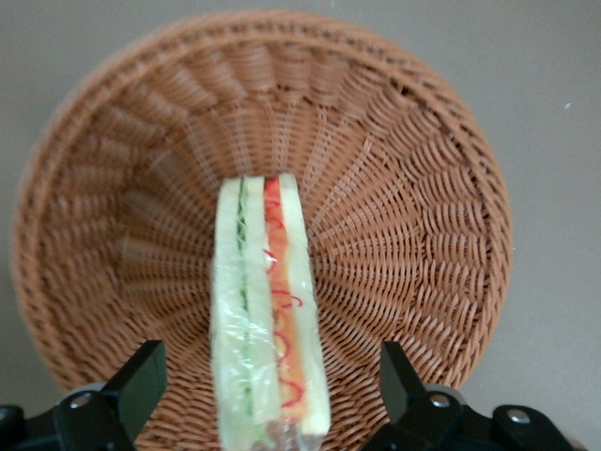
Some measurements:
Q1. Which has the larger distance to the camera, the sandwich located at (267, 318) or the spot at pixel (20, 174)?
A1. the spot at pixel (20, 174)

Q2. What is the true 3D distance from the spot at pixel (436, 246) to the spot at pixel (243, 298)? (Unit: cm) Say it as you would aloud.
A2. fifteen centimetres

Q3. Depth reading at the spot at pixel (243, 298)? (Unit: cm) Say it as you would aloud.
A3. eighteen centimetres

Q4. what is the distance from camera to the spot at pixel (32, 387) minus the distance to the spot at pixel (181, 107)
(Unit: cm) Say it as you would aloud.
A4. six centimetres

